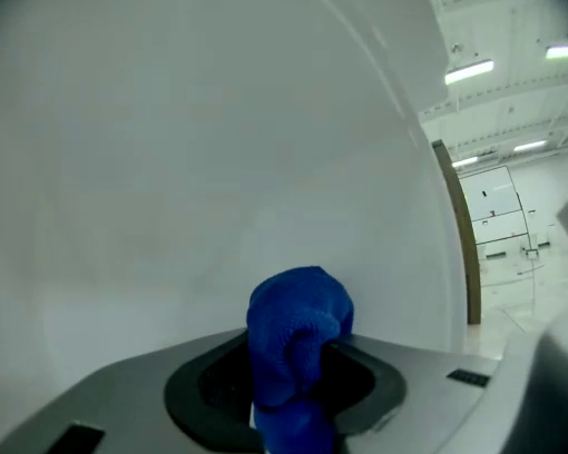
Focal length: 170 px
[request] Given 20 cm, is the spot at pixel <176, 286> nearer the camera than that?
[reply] yes
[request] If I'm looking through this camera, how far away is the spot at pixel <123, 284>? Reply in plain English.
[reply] Somewhere near 9.6 cm.
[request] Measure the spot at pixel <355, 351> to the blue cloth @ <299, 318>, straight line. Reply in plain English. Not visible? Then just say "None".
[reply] My estimate is 2.3 cm.
